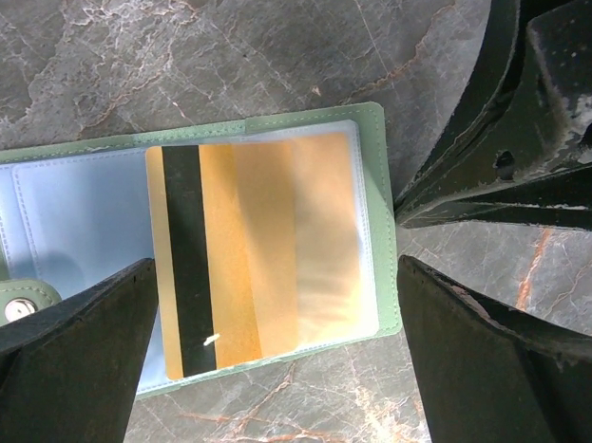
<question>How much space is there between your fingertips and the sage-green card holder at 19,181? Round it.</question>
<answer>Around 10 centimetres.</answer>
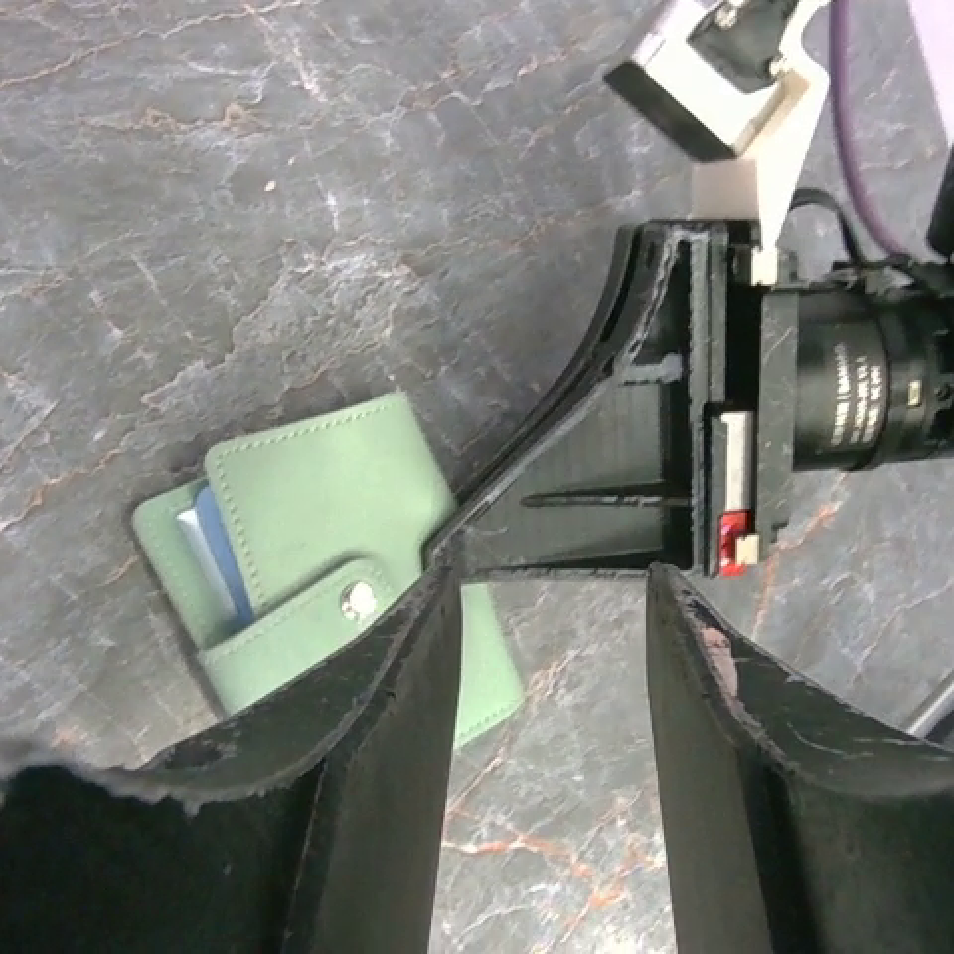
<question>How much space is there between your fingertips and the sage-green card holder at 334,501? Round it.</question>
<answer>Around 11 centimetres.</answer>
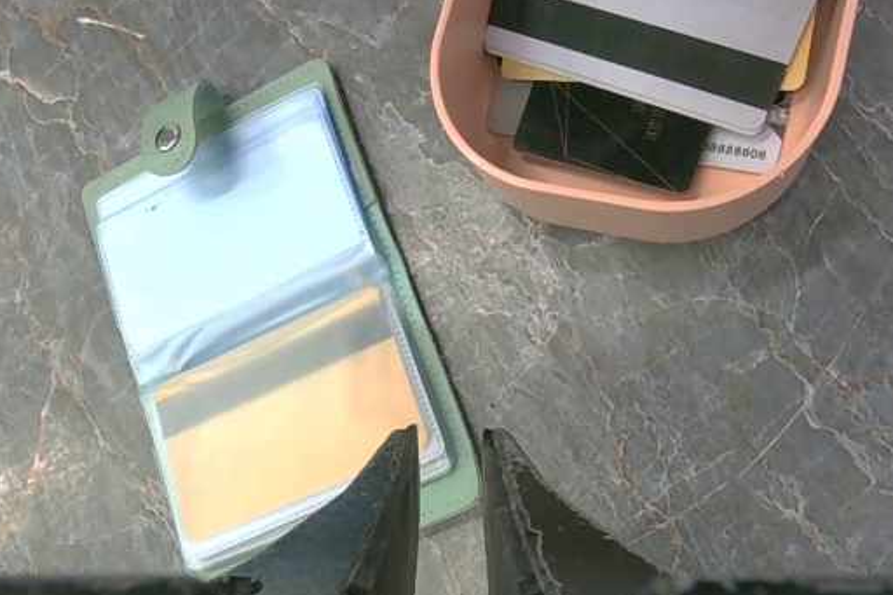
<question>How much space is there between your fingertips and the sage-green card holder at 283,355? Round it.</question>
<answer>Around 11 centimetres.</answer>
